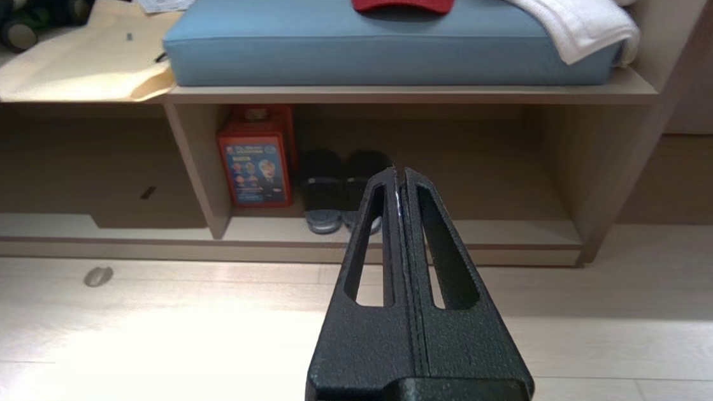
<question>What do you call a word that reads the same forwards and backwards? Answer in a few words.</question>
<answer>A palindrome</answer>
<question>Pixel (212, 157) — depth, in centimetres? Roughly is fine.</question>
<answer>Pixel (212, 157) sits about 86 centimeters away.</answer>
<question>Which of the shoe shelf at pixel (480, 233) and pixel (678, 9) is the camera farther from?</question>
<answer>The shoe shelf at pixel (480, 233) lies farther out.</answer>
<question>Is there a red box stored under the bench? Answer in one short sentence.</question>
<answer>Yes, there is a red box under the bench.</answer>
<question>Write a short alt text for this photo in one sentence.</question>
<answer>A black gripper points toward a low bench with a pair of dark slippers stored underneath.</answer>
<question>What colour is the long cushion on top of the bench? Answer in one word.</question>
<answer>Blue</answer>
